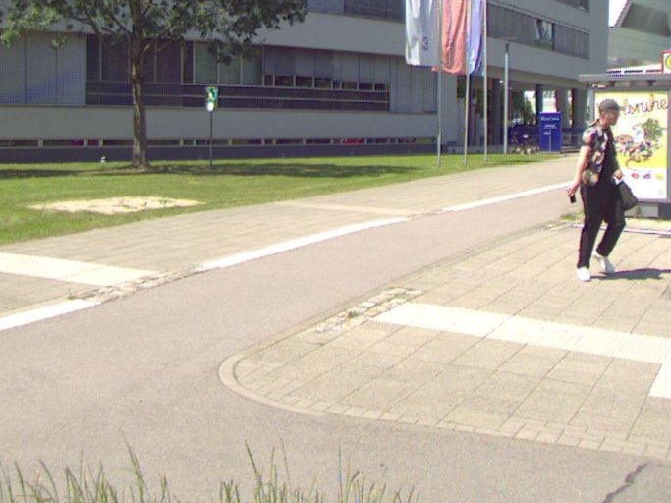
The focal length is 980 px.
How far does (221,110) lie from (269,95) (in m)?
2.71

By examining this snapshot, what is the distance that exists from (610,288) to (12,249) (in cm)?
616

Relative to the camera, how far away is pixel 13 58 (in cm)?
3383

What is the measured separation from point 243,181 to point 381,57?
26.4 m

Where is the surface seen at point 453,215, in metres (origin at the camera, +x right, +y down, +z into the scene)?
(1.81, -0.57, 15.71)

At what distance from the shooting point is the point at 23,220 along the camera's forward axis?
1273cm

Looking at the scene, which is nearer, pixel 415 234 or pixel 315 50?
pixel 415 234

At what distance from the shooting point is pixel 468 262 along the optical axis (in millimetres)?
10580

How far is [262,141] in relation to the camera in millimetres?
41359

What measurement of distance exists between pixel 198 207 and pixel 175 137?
23.4 meters

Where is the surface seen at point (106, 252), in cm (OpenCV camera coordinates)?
(-246, 2, 1033)

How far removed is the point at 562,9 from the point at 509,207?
50.9 meters

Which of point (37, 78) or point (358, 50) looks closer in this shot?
point (37, 78)

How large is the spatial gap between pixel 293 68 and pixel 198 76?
4.79 metres

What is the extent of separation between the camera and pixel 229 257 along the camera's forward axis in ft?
34.2

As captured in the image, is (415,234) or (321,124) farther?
(321,124)

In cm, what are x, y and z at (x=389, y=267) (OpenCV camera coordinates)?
(52, 15, 1013)

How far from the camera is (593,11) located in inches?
2832

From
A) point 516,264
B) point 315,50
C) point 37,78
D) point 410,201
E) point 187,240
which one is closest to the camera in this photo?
point 516,264

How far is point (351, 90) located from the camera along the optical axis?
148ft

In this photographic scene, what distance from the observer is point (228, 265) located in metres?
9.94

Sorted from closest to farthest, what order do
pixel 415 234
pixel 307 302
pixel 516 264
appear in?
1. pixel 307 302
2. pixel 516 264
3. pixel 415 234

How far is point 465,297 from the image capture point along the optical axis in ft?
28.7
